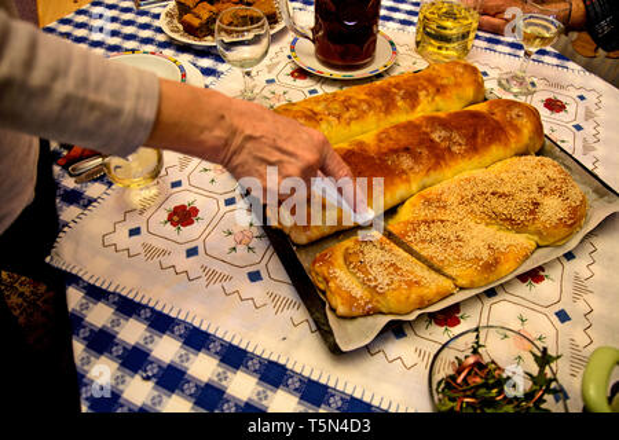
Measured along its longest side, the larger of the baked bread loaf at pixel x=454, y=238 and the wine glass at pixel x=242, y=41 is the baked bread loaf.
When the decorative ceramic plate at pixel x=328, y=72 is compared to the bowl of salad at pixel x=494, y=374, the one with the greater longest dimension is the decorative ceramic plate.
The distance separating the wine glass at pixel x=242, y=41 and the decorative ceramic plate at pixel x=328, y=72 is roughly 7.1 inches.
